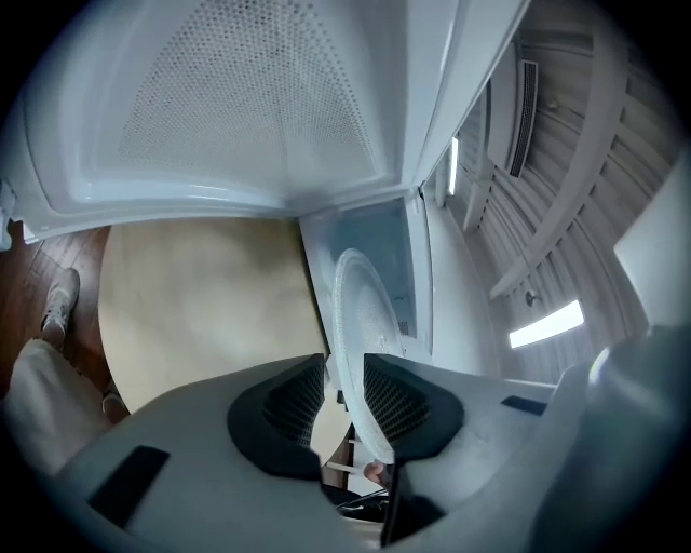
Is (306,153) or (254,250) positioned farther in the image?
(254,250)

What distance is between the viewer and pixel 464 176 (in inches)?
106.37

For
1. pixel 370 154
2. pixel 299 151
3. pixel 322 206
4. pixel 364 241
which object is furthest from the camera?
pixel 364 241

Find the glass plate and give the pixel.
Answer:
[362, 325]

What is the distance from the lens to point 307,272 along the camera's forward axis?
14.14 inches

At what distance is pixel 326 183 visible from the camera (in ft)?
0.623

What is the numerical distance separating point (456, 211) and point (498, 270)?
1.748 m

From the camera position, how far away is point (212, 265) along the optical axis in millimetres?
160

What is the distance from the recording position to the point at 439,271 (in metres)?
3.017

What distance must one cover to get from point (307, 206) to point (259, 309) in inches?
7.23

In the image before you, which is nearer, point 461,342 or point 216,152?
point 216,152

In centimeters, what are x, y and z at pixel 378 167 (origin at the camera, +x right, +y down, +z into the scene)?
(3.7, -12.7, 16.8)

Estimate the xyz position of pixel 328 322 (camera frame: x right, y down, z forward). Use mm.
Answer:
(-42, 105, 366)

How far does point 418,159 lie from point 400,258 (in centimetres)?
42.8

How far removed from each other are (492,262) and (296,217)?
3.867 meters

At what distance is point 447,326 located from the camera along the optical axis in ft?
8.345

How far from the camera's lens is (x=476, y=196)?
2.442 m

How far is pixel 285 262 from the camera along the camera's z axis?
0.294 meters
